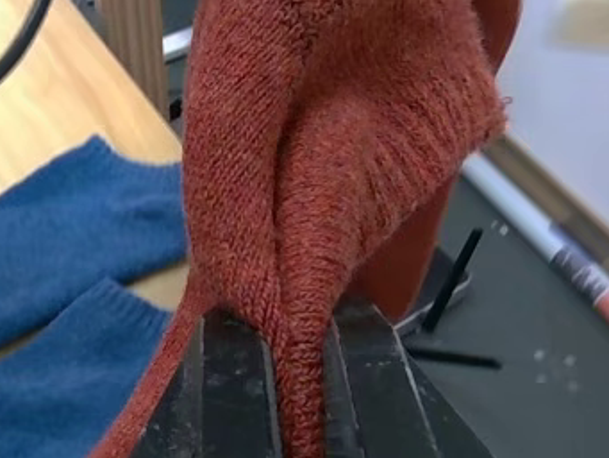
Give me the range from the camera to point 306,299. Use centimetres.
Roughly 8.1 centimetres from the viewpoint.
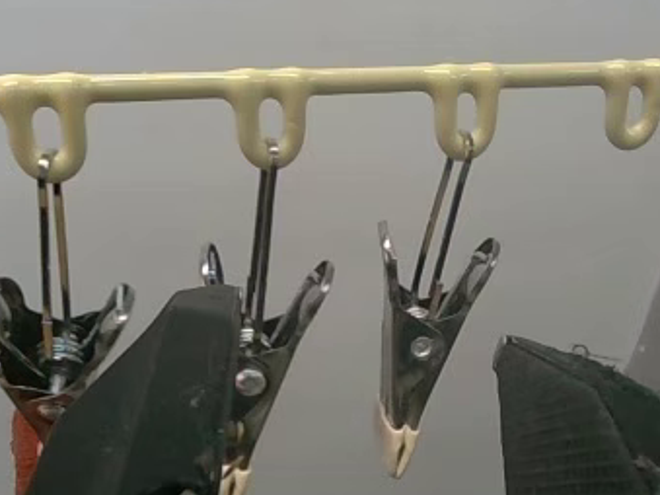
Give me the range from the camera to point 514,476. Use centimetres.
Roughly 9.9 centimetres from the viewpoint.
